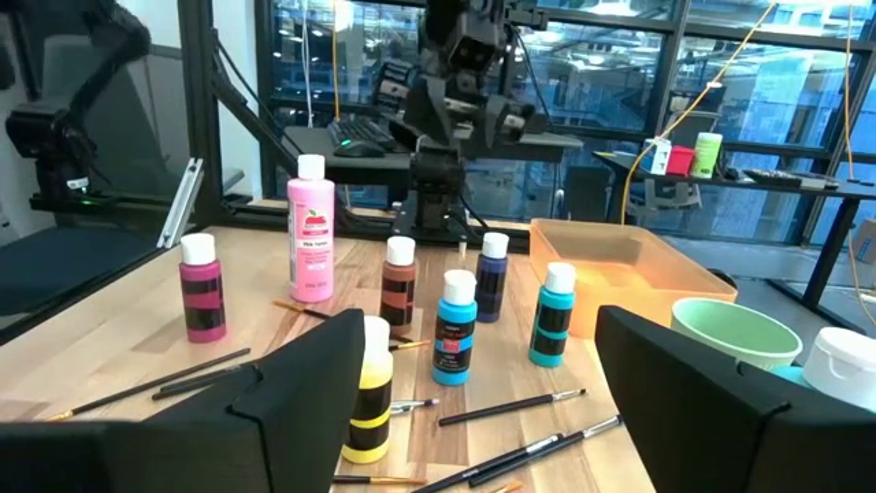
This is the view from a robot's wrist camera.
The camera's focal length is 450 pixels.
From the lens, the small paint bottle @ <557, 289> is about 41.2 cm away.
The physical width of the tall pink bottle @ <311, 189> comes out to 4.7 cm.
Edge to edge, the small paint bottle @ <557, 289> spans 3.0 cm.
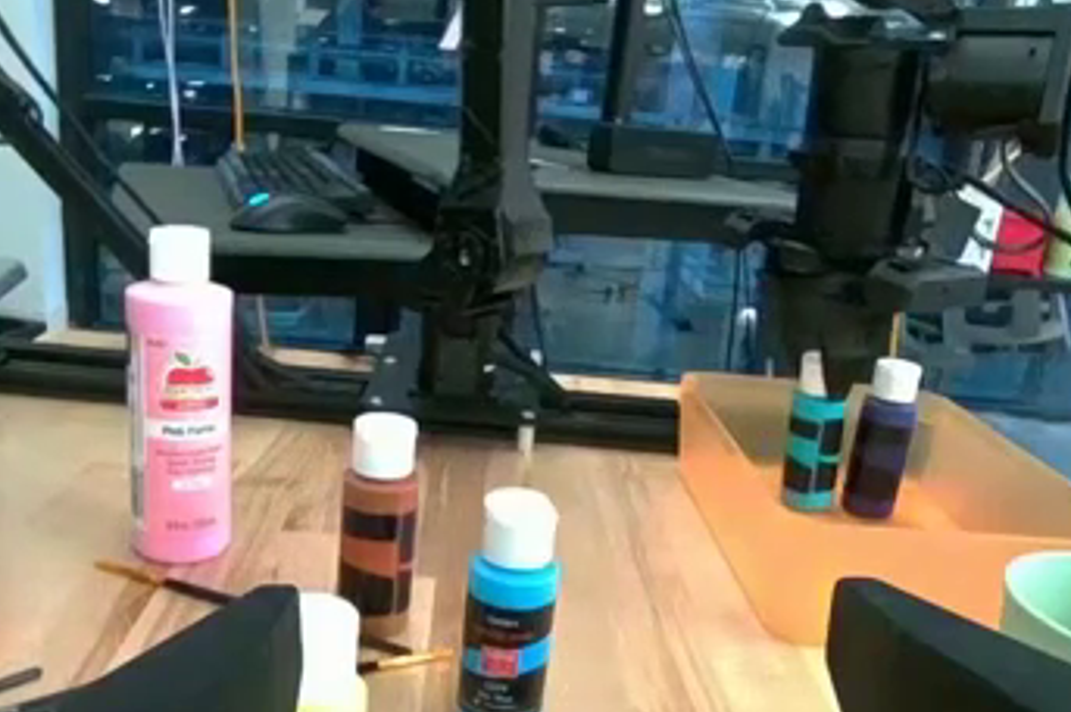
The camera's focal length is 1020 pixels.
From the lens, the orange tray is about 60.3 cm away.
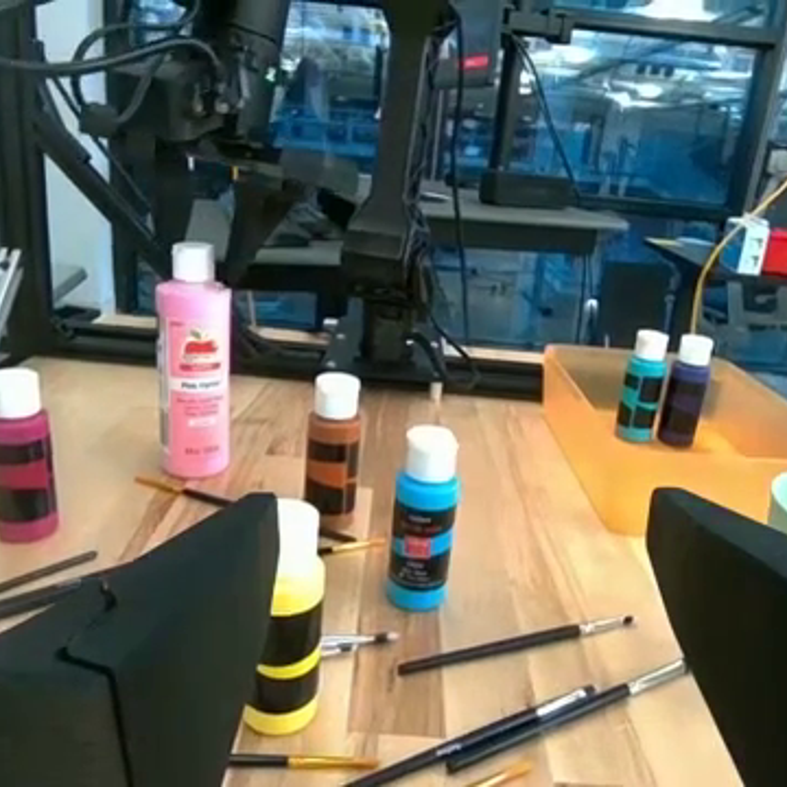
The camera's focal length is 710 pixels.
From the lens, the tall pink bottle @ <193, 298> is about 46.6 cm away.
